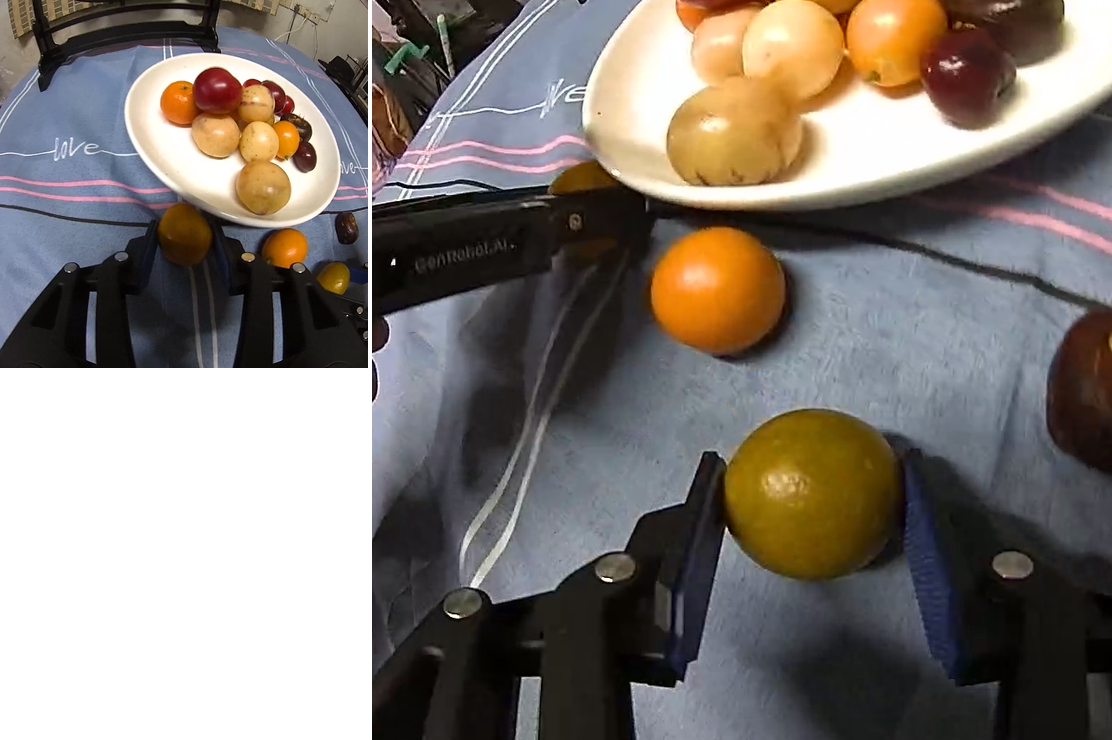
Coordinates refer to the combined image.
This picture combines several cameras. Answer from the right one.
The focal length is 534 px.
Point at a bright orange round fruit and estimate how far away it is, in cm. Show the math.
Position in the image: (716, 290)
Edge pixels: (670, 247), (767, 337)
Apparent span = √((767 − 670)² + (337 − 247)²) = 132 px
True span ≈ 3.8 cm
Distance = focal length × true span / apparent span = 534 × 3.8 / 132 = 15.4 cm
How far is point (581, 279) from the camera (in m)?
0.205
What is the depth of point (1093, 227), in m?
0.136
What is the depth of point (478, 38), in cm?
122.5
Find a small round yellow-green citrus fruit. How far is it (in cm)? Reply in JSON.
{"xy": [812, 494], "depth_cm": 9.8}
